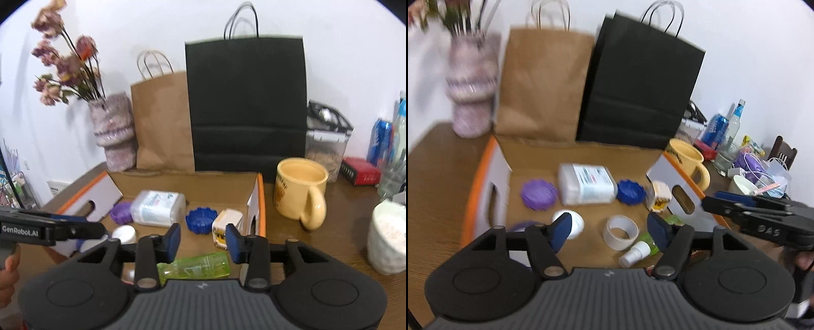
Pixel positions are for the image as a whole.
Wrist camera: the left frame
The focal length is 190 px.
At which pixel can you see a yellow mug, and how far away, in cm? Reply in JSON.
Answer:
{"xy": [300, 193], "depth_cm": 27.5}

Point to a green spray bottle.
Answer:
(195, 267)

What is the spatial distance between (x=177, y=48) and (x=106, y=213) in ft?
1.505

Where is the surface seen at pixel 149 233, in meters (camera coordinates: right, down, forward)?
(-0.093, 0.086, 0.308)

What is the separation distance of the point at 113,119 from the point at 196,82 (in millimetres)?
269

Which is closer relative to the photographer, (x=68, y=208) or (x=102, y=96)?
(x=68, y=208)

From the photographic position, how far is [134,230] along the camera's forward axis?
0.299m

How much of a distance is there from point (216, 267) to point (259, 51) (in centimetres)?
37.7

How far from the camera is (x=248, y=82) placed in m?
0.331

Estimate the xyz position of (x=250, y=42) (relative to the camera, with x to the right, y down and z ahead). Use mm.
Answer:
(93, -277, 289)

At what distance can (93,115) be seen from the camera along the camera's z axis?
46.3 cm

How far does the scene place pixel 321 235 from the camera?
0.848 ft

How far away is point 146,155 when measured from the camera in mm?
545

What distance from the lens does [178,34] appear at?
39.7 centimetres

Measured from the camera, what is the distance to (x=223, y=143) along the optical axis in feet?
1.355

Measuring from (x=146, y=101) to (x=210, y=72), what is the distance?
8.48 inches

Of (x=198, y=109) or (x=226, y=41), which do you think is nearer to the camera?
(x=226, y=41)

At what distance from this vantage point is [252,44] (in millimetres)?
289

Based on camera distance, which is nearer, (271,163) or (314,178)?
(314,178)
